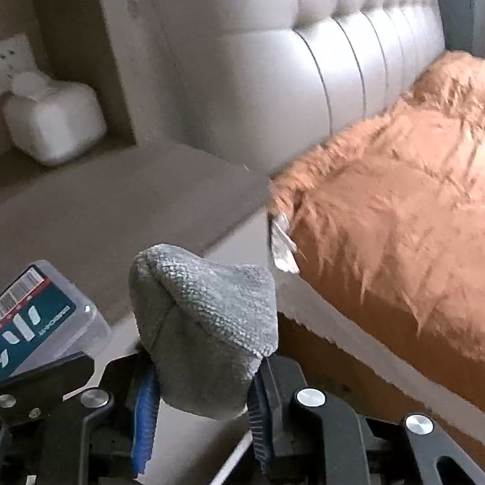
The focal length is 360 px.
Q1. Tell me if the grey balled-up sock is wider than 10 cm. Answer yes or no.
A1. no

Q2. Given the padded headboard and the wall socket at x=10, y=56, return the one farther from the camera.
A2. the padded headboard

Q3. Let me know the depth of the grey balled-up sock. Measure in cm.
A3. approximately 9.4 cm

